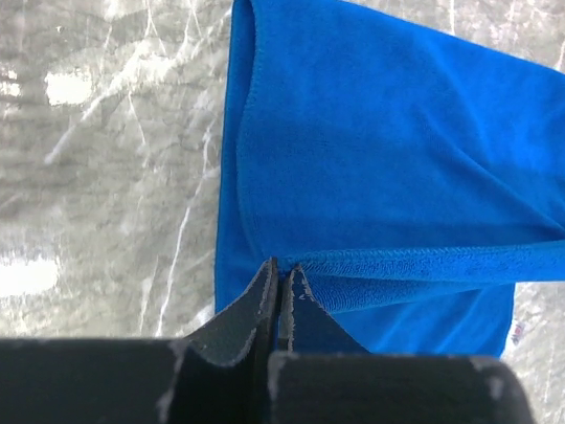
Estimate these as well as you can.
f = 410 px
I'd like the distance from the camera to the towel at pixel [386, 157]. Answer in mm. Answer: 292 millimeters, roughly.
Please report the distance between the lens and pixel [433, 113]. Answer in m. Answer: 0.299 meters or so.
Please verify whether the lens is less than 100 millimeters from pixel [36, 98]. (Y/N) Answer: N
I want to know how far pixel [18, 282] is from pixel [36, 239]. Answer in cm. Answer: I get 2.5 centimeters.
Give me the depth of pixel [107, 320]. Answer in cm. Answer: Pixel [107, 320] sits about 24.8 centimeters away.
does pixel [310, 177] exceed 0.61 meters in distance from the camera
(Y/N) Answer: N
